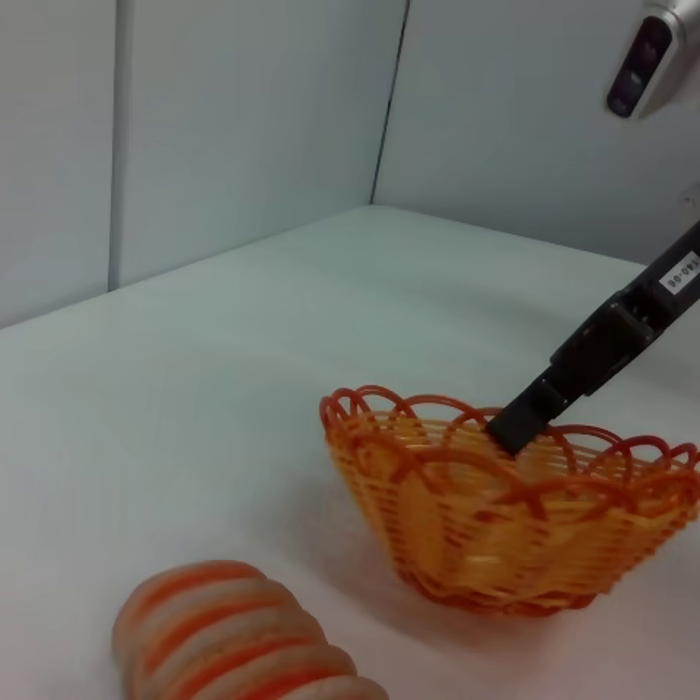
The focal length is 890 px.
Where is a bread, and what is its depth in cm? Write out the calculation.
Pixel: (255, 633)
Edges: (214, 625), (230, 667)
Apparent size = √((230 − 214)² + (667 − 625)²) = 45 px
True size ≈ 1.3 cm
Distance from the camera = focal length × true size / apparent size = 890 × 1.3 / 45 = 25.7 cm
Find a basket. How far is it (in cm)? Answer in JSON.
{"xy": [531, 533], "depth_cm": 27.3}
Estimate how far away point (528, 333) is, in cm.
59.5
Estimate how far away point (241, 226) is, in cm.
70.6
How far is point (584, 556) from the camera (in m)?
0.280
